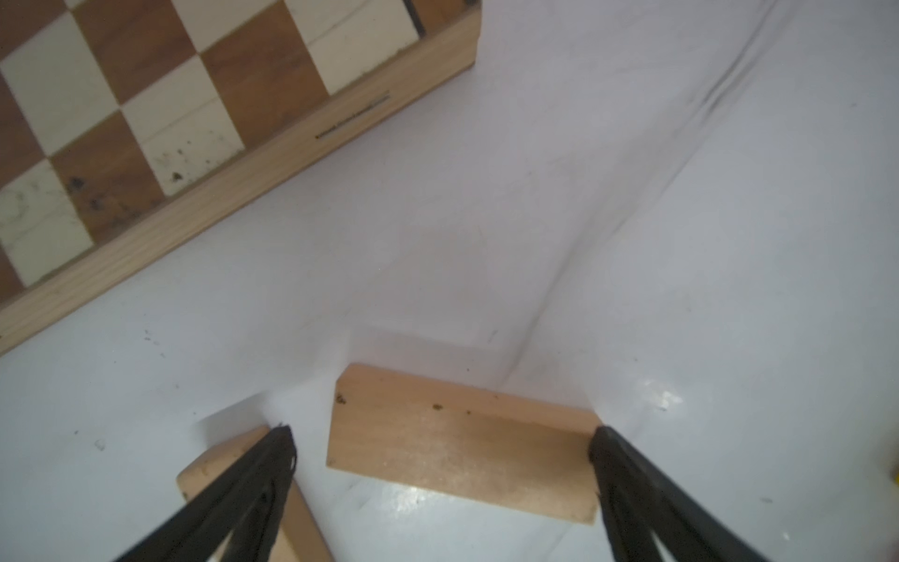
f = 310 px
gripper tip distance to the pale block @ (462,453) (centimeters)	0.9
